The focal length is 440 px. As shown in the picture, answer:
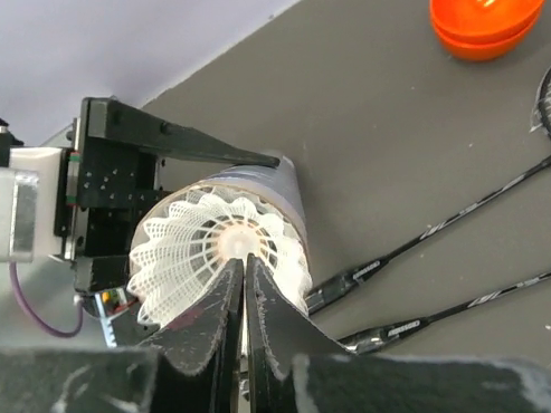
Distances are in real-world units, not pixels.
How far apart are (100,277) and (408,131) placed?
415 mm

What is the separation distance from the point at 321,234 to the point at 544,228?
0.229 m

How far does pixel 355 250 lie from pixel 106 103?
344 mm

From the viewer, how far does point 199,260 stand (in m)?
0.176

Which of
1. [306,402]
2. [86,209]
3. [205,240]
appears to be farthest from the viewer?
[86,209]

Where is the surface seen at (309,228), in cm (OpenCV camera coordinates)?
(4.0, 2.6, 53.1)

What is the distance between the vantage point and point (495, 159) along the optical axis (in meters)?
0.488

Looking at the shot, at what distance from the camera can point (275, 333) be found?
0.084 metres

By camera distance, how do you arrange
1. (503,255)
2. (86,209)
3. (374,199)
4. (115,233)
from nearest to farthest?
1. (86,209)
2. (115,233)
3. (503,255)
4. (374,199)

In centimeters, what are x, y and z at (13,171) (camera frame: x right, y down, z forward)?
(-11.4, -1.5, 18.4)

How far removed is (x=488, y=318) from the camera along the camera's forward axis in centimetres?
43.4

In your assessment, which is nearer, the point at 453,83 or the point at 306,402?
the point at 306,402

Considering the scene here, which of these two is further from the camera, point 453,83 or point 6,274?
point 6,274

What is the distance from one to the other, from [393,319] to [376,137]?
220 mm

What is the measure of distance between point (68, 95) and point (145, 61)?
13.6 cm

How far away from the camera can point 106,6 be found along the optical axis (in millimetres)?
609

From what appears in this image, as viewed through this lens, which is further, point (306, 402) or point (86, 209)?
point (86, 209)

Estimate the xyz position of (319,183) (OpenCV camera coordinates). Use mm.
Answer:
(54, -28, 548)

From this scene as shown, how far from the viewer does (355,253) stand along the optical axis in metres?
0.500

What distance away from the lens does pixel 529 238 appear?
0.449 metres

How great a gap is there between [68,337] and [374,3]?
626 mm

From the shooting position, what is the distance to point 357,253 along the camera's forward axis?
49.9 cm

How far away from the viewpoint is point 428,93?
0.545 metres
